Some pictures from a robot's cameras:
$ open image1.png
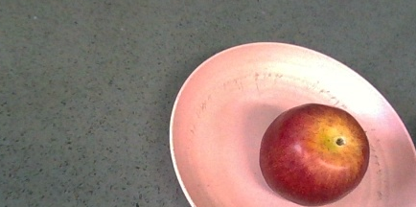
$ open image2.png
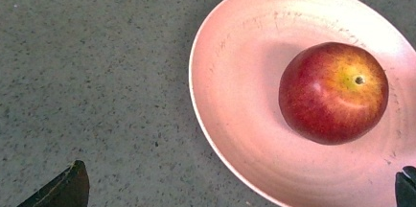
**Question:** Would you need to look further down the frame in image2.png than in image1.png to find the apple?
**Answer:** no

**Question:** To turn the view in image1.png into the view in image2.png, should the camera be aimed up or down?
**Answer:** down

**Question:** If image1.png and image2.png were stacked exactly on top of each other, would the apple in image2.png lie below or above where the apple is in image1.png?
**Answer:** above

